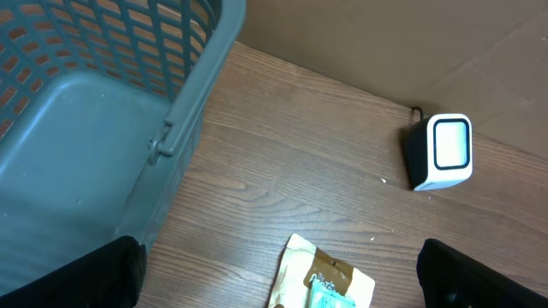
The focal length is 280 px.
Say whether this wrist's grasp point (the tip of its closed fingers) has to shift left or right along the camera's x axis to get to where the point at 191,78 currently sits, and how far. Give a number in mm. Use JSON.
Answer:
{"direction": "left", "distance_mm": 53}

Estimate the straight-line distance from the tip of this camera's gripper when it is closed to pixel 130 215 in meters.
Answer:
0.10

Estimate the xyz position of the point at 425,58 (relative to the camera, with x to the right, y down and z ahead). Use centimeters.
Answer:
(24.5, -15.7, 44.9)

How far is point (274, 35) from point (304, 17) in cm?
7.3

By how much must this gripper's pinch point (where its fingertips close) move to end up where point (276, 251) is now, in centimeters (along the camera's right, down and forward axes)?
(0.2, 11.6, 33.6)

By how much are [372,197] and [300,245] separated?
156 millimetres

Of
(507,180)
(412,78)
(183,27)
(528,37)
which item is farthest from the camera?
(507,180)

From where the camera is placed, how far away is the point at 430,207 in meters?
0.51

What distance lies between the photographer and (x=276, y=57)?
0.54m

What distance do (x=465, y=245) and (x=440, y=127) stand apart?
224 millimetres

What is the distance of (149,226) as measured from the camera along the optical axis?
0.16 m

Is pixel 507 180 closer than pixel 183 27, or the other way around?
pixel 183 27

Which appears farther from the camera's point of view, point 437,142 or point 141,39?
point 437,142

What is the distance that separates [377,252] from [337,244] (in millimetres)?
71

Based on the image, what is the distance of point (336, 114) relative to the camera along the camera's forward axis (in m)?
0.53

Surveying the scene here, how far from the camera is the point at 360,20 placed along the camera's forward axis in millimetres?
423

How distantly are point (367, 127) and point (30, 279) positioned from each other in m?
0.56

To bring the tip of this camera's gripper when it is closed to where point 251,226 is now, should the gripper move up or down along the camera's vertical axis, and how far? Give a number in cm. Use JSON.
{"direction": "down", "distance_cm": 7.8}

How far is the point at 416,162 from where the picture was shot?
489mm

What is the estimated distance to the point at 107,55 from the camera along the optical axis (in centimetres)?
38.5

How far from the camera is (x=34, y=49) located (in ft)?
1.16

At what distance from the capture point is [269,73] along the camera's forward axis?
52.6 cm

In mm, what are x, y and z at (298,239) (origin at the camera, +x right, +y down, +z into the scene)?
(36, 135, 440)

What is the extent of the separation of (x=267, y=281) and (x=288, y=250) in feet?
0.18

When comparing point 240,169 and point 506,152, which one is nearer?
point 240,169

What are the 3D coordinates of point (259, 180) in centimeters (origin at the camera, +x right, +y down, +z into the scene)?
(-2.6, 4.3, 46.0)

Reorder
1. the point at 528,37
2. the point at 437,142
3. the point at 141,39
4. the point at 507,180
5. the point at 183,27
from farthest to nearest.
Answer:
the point at 507,180
the point at 437,142
the point at 528,37
the point at 141,39
the point at 183,27
